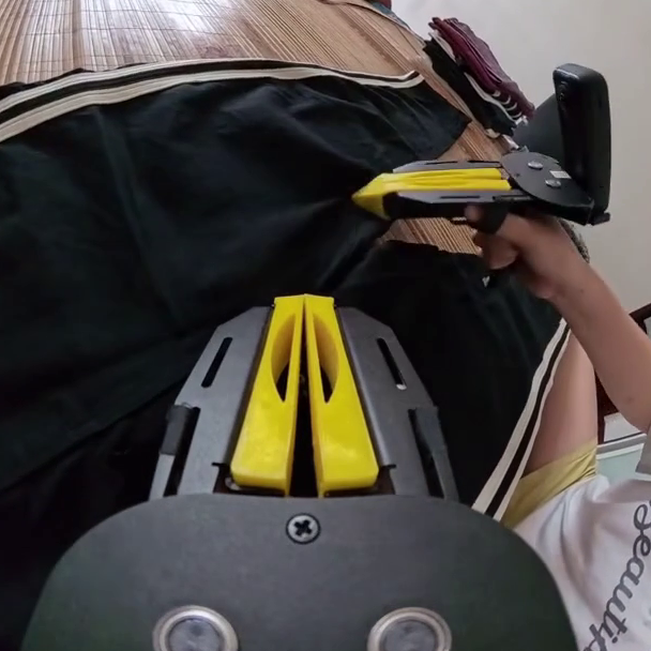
point (215,97) → point (544,358) length (millimetres): 714
point (122,243) depth (from camera) (millimetres): 190
distance from camera to point (183,51) (millimetres): 295
depth of point (102,199) (millimetres): 186
